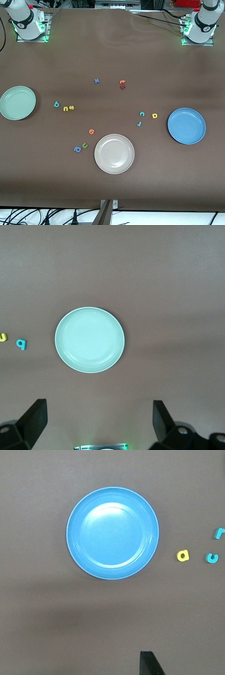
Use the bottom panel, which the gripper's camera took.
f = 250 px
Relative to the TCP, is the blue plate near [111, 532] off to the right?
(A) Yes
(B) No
A
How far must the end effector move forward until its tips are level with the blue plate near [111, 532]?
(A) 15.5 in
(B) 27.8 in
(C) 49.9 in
A
